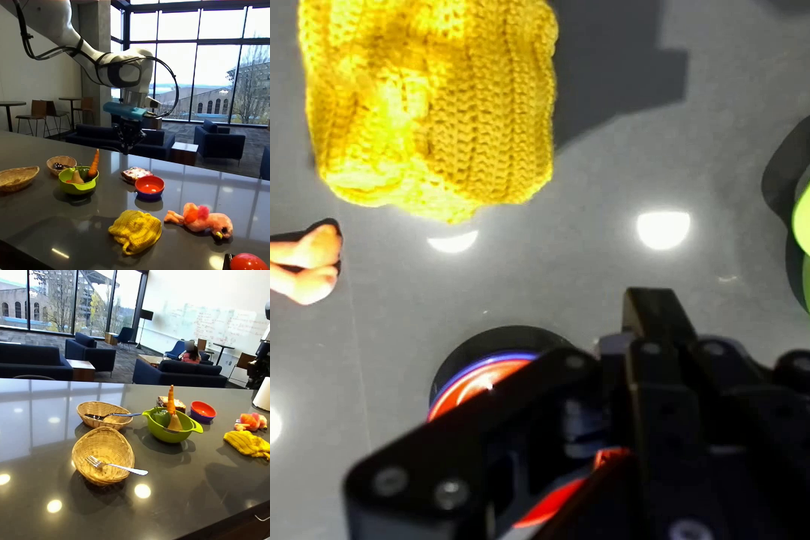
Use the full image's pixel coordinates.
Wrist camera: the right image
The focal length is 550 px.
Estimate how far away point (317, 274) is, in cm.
38.7
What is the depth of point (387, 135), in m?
0.364
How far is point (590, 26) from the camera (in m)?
0.382
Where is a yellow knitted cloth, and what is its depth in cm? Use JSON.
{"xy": [434, 112], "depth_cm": 34.1}
